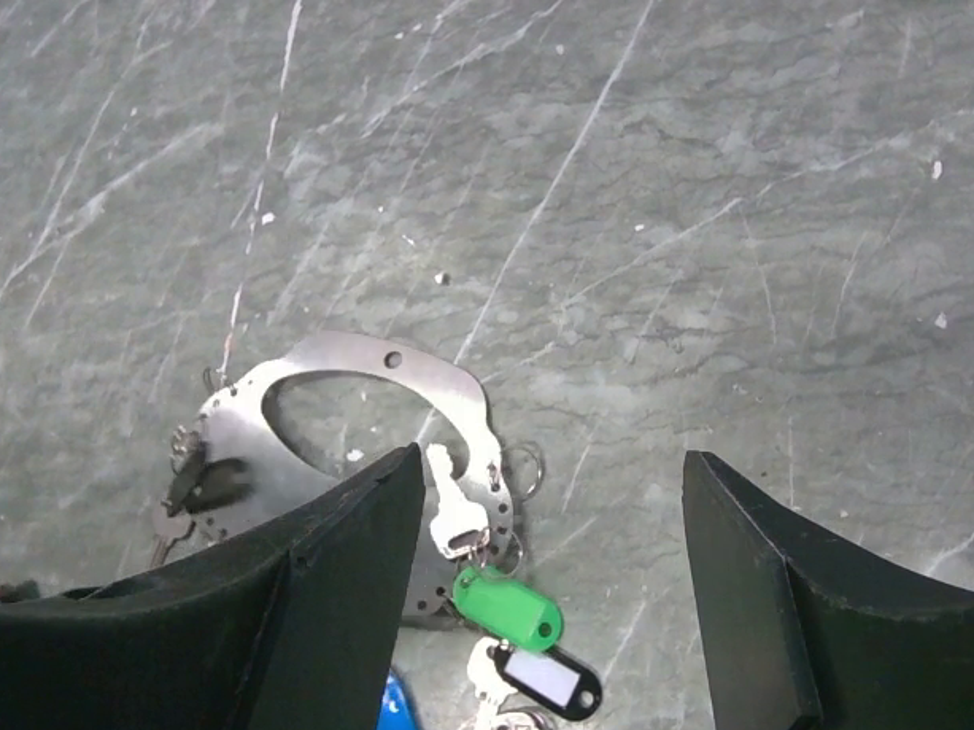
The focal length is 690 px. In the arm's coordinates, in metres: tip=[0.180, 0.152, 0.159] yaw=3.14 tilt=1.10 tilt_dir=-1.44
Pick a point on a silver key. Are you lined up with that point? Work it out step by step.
Silver key: pixel (494, 691)
Where the gripper would land if lowered straight down: (661, 496)
Offset right in the image ≈ -0.073 m
Offset up in the image ≈ -0.081 m
Image right, in the arm's axes = (cos(yaw), sin(yaw)) = (cos(3.14), sin(3.14)) = (-1.000, 0.002)
Image up, in the arm's axes = (-sin(yaw), cos(yaw)) = (-0.002, -1.000)
Move = offset right × image right + offset up × image up = -0.073 × (-1.000, 0.002) + (-0.081) × (-0.002, -1.000) = (0.073, 0.081) m
New position = tip + move = (0.180, 0.152) + (0.073, 0.081) = (0.253, 0.233) m
Distance to move = √(0.073² + 0.081²) = 0.109 m
Lined up (within 0.02 m)? 0.109 ≥ 0.02, so no
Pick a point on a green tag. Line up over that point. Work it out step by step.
Green tag: pixel (499, 603)
Where the gripper would land if lowered straight down: (661, 496)
Offset right in the image ≈ -0.064 m
Offset up in the image ≈ -0.043 m
Image right, in the arm's axes = (cos(yaw), sin(yaw)) = (cos(3.14), sin(3.14)) = (-1.000, 0.002)
Image up, in the arm's axes = (-sin(yaw), cos(yaw)) = (-0.002, -1.000)
Move = offset right × image right + offset up × image up = -0.064 × (-1.000, 0.002) + (-0.043) × (-0.002, -1.000) = (0.064, 0.043) m
New position = tip + move = (0.180, 0.152) + (0.064, 0.043) = (0.244, 0.195) m
Distance to move = √(0.064² + 0.043²) = 0.077 m
Lined up to begin with (within 0.02 m)? 0.077 ≥ 0.02, so no
